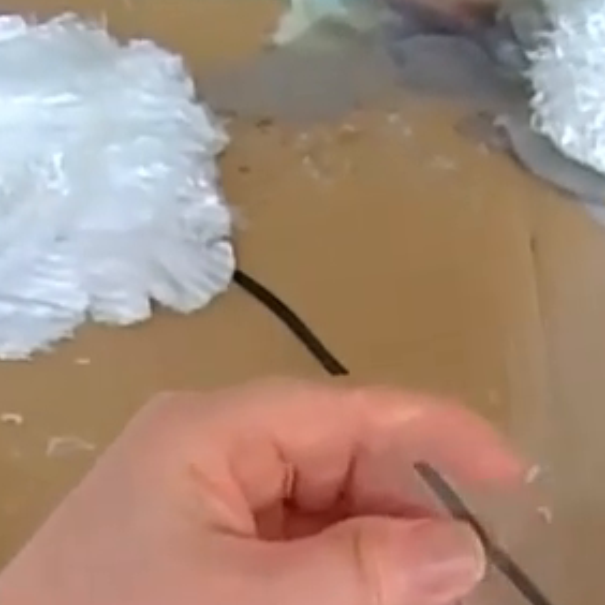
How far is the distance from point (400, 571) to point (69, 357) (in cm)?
25.4

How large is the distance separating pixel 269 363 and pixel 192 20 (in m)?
0.300

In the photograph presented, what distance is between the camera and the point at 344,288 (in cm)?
55.0

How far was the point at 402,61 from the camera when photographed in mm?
677

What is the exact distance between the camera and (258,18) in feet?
2.378

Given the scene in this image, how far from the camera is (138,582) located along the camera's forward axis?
0.793ft

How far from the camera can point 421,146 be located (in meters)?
0.621

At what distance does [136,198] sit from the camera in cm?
51.8

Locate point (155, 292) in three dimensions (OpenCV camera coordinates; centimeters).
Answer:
(-6.1, -0.4, 50.2)

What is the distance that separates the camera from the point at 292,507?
293mm

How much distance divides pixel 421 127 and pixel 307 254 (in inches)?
4.40

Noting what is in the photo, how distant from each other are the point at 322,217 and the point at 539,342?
0.117 metres

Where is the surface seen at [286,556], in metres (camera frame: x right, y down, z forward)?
(-0.003, 0.052, 0.252)

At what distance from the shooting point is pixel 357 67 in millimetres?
674

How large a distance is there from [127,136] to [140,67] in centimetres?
5.2

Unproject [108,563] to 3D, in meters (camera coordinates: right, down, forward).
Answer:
(-0.039, 0.052, 0.244)

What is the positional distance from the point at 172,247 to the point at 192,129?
0.216ft

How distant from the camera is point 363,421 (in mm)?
268
